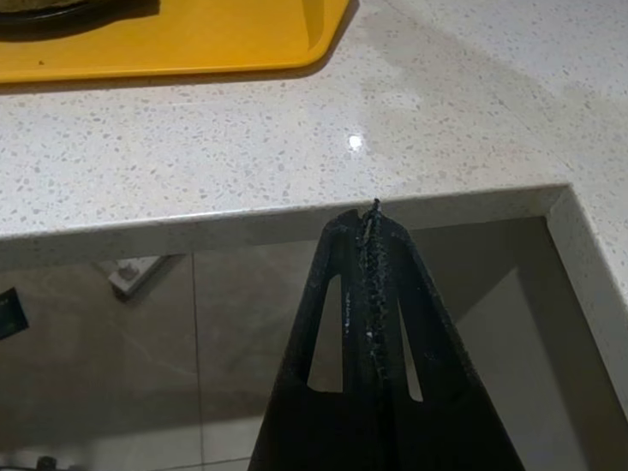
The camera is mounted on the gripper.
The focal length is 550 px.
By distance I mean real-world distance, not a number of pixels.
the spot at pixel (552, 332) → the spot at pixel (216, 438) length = 0.820 metres
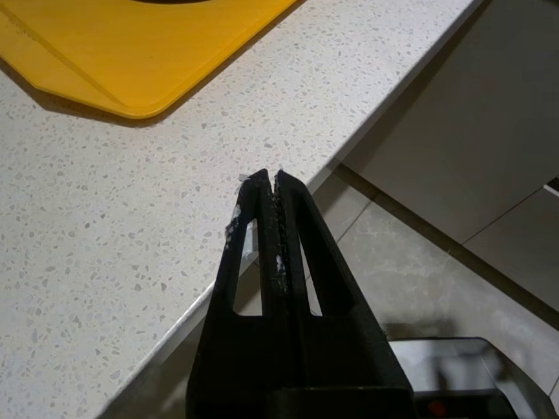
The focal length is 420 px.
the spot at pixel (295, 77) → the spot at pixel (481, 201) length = 0.753 metres
